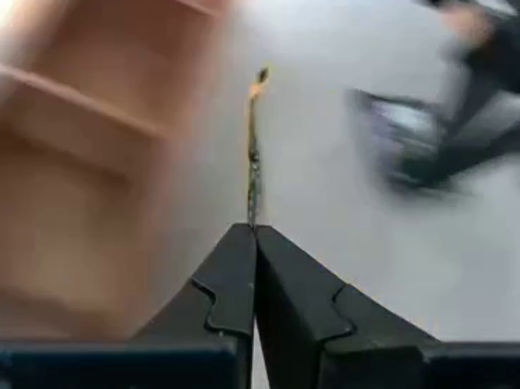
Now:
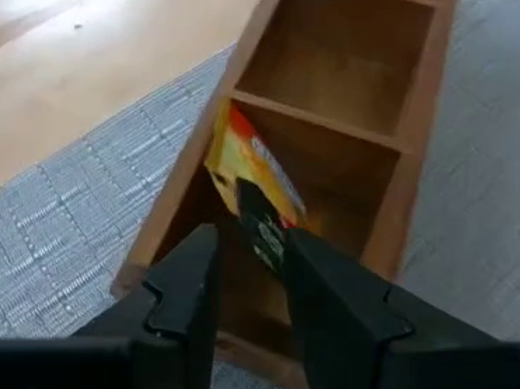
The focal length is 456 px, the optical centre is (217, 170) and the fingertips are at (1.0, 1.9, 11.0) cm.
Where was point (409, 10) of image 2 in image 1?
[191, 15]
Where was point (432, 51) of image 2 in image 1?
[205, 52]
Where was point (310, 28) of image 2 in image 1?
[110, 18]
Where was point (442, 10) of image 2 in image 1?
[217, 21]
